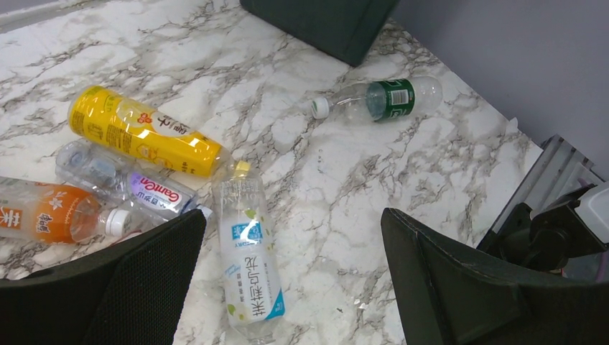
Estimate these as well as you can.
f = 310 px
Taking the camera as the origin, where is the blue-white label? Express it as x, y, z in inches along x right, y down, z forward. (-2.5, 3.5, 13.2)
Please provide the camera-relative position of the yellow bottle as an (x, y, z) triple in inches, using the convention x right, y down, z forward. (-7.7, -2.1, 14.6)
